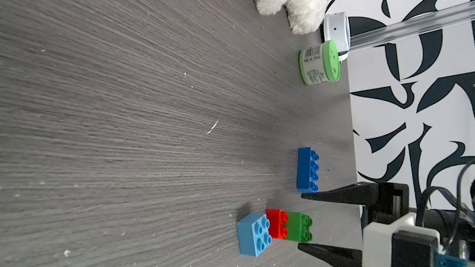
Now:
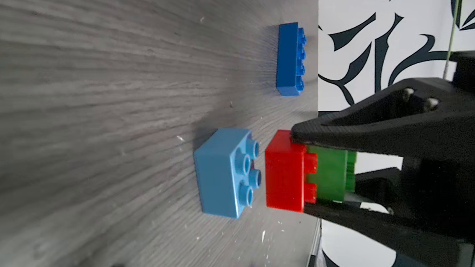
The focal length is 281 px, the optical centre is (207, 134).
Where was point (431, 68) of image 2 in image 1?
[465, 172]
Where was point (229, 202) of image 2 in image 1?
[252, 248]
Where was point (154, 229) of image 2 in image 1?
[218, 251]
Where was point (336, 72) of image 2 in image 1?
[375, 171]
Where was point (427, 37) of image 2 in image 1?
[457, 144]
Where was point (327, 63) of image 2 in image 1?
[365, 163]
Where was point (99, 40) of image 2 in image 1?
[205, 180]
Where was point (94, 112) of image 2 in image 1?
[202, 203]
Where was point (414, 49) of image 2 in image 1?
[446, 154]
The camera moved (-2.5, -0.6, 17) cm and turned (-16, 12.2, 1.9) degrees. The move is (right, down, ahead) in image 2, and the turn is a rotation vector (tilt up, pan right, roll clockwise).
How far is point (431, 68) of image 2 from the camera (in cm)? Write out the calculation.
Match in image 1: (465, 172)
Lens distortion: small, but non-square pixels can throw off triangulation
Depth: about 61.4 cm
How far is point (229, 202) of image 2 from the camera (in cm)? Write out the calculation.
Match in image 1: (252, 248)
Lens distortion: small, but non-square pixels can throw off triangulation
Depth: about 13.1 cm
